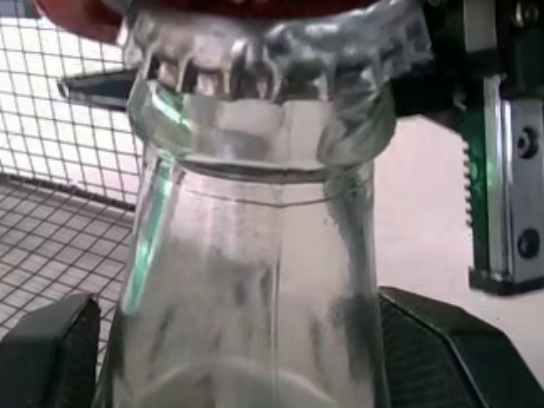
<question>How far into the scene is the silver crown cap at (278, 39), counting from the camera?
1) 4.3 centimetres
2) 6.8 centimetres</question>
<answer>2)</answer>
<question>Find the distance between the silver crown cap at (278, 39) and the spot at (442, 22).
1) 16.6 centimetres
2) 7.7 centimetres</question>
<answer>2)</answer>
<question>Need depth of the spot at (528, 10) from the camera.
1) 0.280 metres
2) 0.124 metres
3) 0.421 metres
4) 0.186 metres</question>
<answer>2)</answer>
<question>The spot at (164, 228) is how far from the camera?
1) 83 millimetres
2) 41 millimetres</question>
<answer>1)</answer>
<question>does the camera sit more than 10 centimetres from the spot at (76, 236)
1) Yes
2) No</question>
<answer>1)</answer>
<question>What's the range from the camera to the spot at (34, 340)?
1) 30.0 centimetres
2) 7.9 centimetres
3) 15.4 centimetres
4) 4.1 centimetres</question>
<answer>2)</answer>
